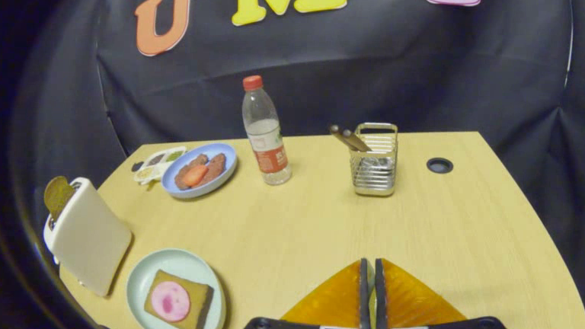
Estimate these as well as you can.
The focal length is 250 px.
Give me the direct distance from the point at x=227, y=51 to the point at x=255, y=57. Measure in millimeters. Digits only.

109

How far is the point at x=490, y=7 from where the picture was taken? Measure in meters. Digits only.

0.364

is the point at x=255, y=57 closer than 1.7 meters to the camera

Yep

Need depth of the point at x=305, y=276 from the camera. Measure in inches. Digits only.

11.8

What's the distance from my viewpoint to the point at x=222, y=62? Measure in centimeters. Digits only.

71.4

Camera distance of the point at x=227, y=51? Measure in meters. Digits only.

0.690

